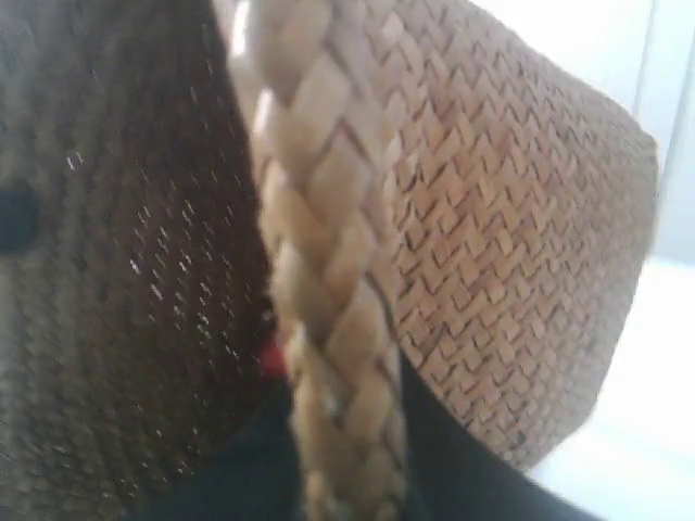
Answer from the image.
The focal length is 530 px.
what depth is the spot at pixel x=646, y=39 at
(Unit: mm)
786 mm.
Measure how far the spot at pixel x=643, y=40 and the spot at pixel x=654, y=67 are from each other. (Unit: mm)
Estimated: 44 mm.
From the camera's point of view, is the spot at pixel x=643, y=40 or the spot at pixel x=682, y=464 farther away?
It would be the spot at pixel x=643, y=40.
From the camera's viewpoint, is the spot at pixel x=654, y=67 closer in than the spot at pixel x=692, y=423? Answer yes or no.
no
